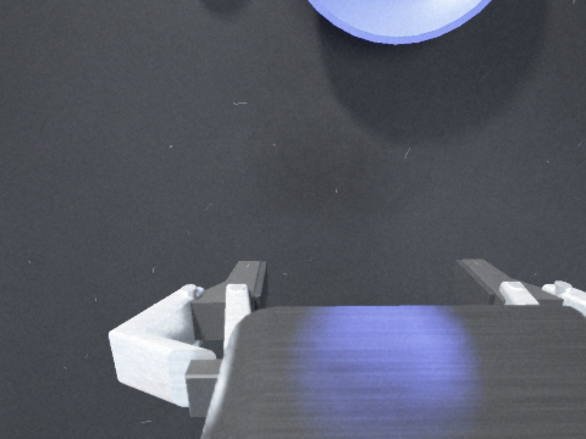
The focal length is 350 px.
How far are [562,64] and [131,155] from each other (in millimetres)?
234

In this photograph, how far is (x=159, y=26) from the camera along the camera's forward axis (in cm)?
17.5

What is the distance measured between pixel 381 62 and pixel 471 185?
87 mm

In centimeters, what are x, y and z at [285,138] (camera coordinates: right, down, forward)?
(-0.4, -4.4, 19.2)

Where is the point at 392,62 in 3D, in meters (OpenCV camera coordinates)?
(0.051, -0.081, 0.180)

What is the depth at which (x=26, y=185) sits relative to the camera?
20.1 centimetres

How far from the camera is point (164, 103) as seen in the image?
18.6 cm

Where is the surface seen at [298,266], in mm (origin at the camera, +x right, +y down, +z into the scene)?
(4, 29, 216)

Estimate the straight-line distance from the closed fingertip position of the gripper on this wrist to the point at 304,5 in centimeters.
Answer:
13.3

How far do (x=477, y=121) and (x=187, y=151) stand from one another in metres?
0.159

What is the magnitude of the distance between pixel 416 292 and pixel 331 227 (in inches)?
2.80

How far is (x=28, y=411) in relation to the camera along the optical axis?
25.3 centimetres

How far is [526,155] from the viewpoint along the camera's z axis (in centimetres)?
19.4

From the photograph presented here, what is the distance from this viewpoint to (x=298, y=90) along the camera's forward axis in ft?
0.604

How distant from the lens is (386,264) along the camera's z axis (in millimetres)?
216

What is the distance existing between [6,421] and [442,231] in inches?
12.94

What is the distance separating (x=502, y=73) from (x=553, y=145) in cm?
5.2

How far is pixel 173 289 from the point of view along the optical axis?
0.222 metres

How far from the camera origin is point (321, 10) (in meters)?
0.153
